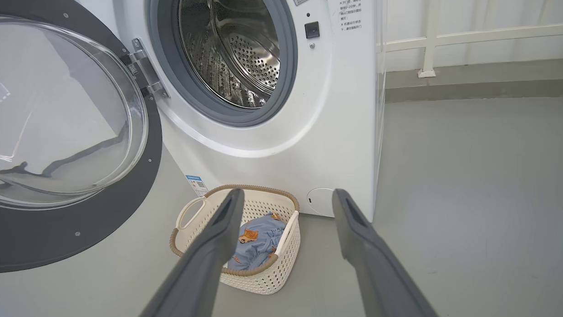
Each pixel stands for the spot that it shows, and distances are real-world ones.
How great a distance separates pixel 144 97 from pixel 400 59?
110.7 centimetres

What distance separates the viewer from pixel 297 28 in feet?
1.182

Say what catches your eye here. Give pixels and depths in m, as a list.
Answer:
- basket [272,278]: 0.424 m
- blue sticker [197,183]: 0.748 m
- clothes [256,242]: 0.476 m
- white railing [426,40]: 0.951 m

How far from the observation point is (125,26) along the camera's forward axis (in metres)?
0.470

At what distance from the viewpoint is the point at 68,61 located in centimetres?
39.5

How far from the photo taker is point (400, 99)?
105.3 cm

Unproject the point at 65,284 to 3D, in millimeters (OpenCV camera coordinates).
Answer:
(-652, 380, 636)

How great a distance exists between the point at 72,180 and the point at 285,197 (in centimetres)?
43.8

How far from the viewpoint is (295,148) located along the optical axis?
0.495 metres

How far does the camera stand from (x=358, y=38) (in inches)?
12.67

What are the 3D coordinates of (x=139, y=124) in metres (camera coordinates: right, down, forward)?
(-0.324, -0.077, 0.506)

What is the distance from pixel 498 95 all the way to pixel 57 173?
4.737 ft

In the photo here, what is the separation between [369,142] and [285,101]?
7.17 inches

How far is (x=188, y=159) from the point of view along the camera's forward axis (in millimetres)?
676

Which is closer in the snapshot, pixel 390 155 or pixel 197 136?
pixel 197 136

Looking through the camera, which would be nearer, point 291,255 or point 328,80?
point 328,80

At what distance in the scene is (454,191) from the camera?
597mm
